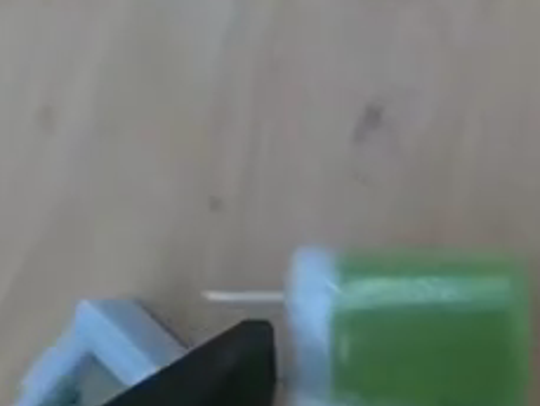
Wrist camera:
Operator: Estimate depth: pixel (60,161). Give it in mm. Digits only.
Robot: 142
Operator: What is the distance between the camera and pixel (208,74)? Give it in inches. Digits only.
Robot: 5.4
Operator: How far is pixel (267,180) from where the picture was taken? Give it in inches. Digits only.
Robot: 5.3
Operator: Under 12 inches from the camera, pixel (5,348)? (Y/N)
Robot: Y
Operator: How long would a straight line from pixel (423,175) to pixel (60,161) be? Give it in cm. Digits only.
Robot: 6.4
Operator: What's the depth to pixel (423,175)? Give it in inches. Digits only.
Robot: 5.0
